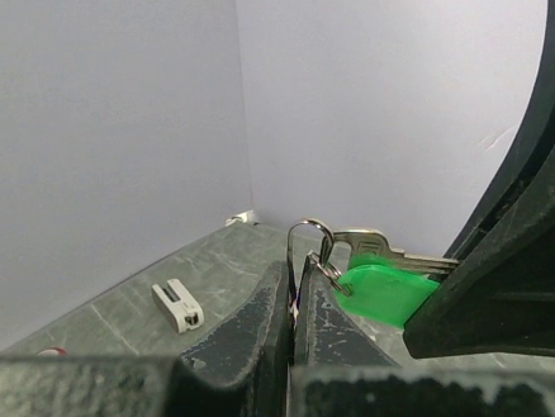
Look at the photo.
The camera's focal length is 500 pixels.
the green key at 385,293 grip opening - 2.7 cm
